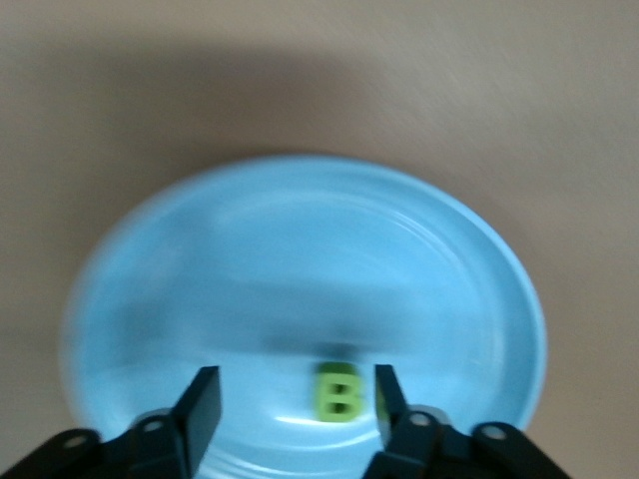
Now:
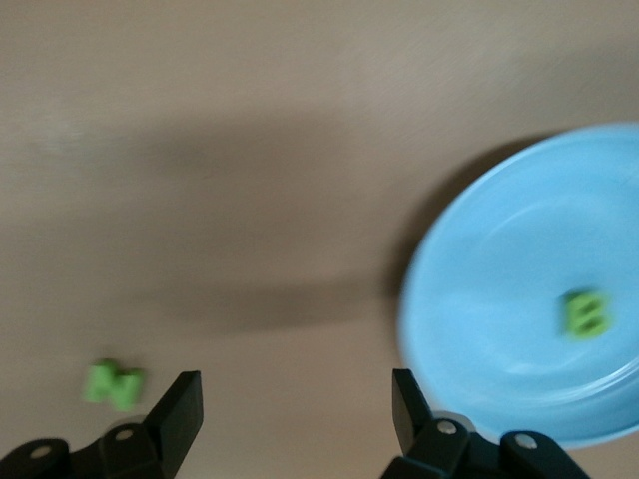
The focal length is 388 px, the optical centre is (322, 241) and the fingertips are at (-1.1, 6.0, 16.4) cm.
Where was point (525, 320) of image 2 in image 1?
[261, 380]
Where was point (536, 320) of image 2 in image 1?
[276, 384]
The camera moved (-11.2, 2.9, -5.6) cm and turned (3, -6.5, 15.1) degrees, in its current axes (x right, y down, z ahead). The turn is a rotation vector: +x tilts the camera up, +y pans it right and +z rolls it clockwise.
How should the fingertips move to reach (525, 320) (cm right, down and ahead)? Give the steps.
Match in image 1: (261, 380)
Lens distortion: small
Without the rotation = (261, 380) rotated by (-3, 6.5, -15.1) degrees = (346, 408)
Shift in x = 346 - 525 = -179 px
Pixels from centre = 346 - 322 = 24 px
Depth = (focal length · move right - pixels from centre · move ahead) / shift = (388 · (-11.2) - 24 · (-5.6)) / (-179) = (-4345.6 - (-134.4)) / (-179) = -4211.2 / (-179) = 23.5 cm
Right of the camera ≈ 12.4 cm
Down from the camera ≈ 4.9 cm
Offset = (right, down, depth) - fingertips = (12.4, 4.9, 23.5) - (-1.1, 6.0, 16.4) = (13.5, -1.1, 7.1) cm
Between the fingers? no
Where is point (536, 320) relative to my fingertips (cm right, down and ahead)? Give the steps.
Match in image 1: (276, 384)
Lens distortion: small
Without the rotation = (276, 384) rotated by (-3, 6.5, -15.1) degrees = (361, 409)
Shift in x = 361 - 536 = -175 px
Pixels from centre = 361 - 322 = 39 px
Depth = (focal length · move right - pixels from centre · move ahead) / shift = (388 · (-11.2) - 39 · (-5.6)) / (-175) = (-4345.6 - (-218.4)) / (-175) = -4127.2 / (-175) = 23.6 cm
Right of the camera ≈ 13.2 cm
Down from the camera ≈ 4.9 cm
Offset = (right, down, depth) - fingertips = (13.2, 4.9, 23.6) - (-1.1, 6.0, 16.4) = (14.3, -1.1, 7.2) cm
Between the fingers? no
